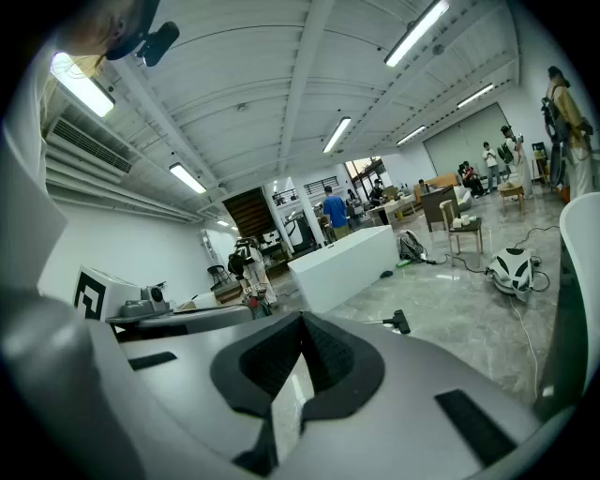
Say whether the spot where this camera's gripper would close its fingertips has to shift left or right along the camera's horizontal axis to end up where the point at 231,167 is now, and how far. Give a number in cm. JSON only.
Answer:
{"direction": "left", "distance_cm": 161.2}

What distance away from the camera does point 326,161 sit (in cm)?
432.2

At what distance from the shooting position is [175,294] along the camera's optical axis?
2.266 meters

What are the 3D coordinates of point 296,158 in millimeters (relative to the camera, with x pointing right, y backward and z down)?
(-149, -3741, -2375)

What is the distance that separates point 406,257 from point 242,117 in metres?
3.227

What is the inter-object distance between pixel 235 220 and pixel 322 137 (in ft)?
12.765

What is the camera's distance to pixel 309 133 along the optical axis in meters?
2.731

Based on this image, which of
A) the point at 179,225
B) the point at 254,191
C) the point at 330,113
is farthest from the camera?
the point at 254,191

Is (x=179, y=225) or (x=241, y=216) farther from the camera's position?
(x=241, y=216)

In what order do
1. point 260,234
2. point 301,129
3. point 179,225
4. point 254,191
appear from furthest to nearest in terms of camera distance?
1. point 260,234
2. point 254,191
3. point 179,225
4. point 301,129

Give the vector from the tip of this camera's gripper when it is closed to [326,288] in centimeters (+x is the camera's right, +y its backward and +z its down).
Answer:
(28.3, -141.7, 46.9)

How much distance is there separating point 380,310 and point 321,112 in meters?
3.263

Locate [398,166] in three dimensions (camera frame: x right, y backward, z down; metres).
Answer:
(3.998, -4.787, -3.099)

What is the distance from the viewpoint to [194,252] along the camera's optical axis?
3.719 metres

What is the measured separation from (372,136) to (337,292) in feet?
15.706

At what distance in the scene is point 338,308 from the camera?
1480 mm

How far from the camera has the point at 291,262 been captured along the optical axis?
208.8cm

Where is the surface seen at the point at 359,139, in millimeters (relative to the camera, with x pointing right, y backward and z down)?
(1763, -3621, -3134)

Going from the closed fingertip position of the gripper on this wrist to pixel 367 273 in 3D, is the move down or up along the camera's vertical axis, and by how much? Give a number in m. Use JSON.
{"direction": "down", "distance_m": 0.343}

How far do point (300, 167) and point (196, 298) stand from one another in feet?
14.632

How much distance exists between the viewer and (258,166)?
2926 mm

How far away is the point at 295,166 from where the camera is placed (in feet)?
13.369

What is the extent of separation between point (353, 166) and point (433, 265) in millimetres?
5423

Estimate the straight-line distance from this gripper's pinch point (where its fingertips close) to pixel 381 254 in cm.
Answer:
191.4

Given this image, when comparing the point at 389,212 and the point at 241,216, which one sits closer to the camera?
the point at 389,212

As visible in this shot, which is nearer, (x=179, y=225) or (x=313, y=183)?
(x=179, y=225)

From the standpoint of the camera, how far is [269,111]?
5.691 ft
